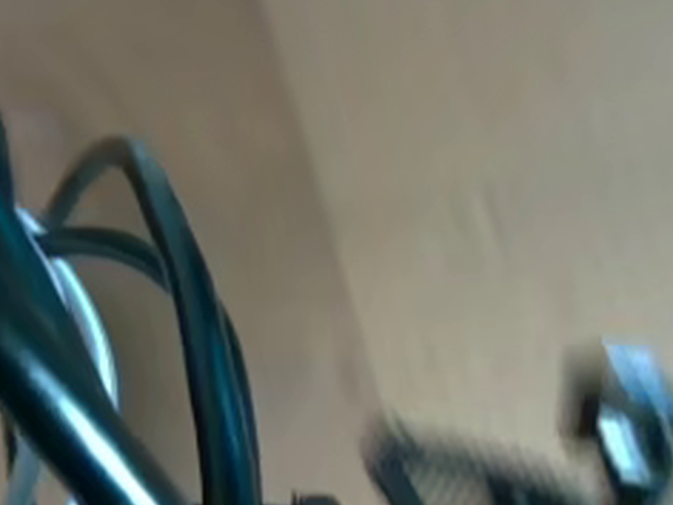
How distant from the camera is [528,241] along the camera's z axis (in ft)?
2.95

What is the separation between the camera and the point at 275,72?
91.5 cm

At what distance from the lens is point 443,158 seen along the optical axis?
0.91 meters

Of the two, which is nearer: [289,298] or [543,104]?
[289,298]

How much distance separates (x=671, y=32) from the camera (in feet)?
2.77

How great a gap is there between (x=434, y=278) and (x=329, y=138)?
175 millimetres

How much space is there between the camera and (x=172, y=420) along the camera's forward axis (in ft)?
1.86

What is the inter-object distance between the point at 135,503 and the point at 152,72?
1.981 ft

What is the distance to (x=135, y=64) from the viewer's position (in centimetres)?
62.1

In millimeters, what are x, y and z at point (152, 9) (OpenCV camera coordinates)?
(-137, -179, 668)

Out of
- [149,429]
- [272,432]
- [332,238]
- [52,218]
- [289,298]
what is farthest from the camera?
[332,238]

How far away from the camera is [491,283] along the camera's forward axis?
0.92 m

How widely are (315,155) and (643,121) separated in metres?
0.31

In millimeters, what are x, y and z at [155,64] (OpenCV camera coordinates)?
(-131, -135, 652)

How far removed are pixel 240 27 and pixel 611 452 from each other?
0.58m

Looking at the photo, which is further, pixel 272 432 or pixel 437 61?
pixel 437 61

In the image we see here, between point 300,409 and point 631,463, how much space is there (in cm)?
40.8

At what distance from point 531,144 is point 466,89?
8.0 centimetres

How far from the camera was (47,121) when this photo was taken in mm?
496

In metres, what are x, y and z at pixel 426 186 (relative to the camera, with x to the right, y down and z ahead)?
(0.085, -0.065, 0.919)

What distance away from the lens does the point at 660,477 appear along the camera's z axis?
0.38 metres

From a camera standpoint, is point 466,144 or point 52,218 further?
point 466,144

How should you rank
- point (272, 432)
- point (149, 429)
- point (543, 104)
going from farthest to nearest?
point (543, 104) > point (272, 432) > point (149, 429)
